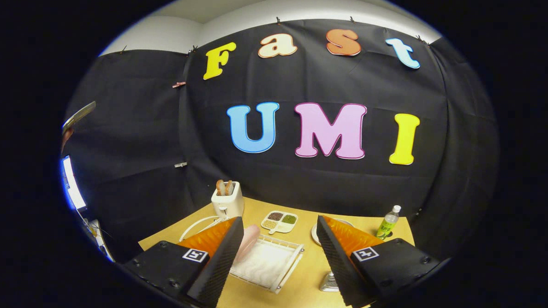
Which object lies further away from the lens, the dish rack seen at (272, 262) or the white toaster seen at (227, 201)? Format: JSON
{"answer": "white toaster"}
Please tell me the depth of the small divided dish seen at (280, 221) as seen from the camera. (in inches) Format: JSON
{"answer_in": 25.6}
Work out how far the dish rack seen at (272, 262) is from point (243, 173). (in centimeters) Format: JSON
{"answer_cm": 61.9}
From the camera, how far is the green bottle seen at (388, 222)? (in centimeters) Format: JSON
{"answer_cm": 37.7}
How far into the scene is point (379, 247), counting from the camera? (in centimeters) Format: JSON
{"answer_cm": 6.1}
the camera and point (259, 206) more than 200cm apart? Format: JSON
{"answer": false}
